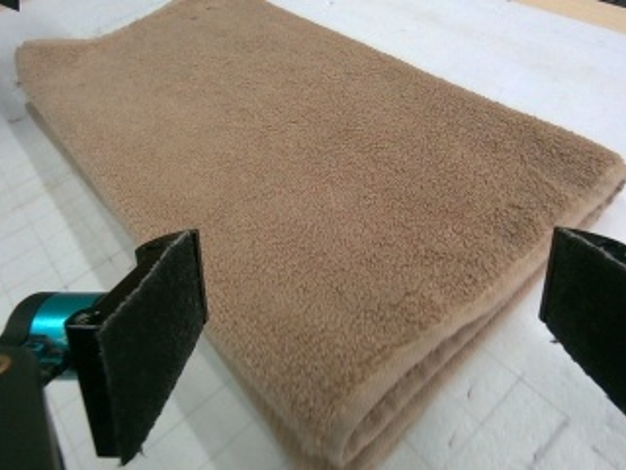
Could you figure out which of the point at (597, 290) and the point at (274, 157) is farther away?

point at (274, 157)

Out of the point at (300, 112) and the point at (435, 304), which is closer in?

point at (435, 304)

dist the point at (300, 112) to the point at (396, 185), in centimeters? A rough figure will do. Just the number.

8

Give me the range from the camera to the point at (110, 42). (Unit: centimeters) A rough figure will do. Just the number.

33

